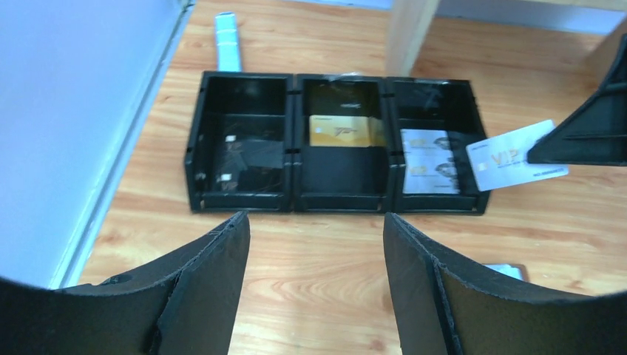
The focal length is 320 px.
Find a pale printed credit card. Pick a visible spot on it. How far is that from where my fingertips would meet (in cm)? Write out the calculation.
Where the fingertips would meet: at (316, 218), depth ≈ 14.9 cm
Pale printed credit card: at (497, 154), depth ≈ 33.3 cm
Ahead = object depth - fingertip depth = 33.3 - 14.9 = 18.4 cm
Right of the fingertips ≈ 18.8 cm
Down from the fingertips ≈ -4.4 cm
Total distance = √(ahead² + right² + down²) = √(18.4² + 18.8² + (-4.4)²) = 26.7 cm
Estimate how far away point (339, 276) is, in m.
0.382
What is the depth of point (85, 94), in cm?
41.4
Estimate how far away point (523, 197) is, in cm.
44.6
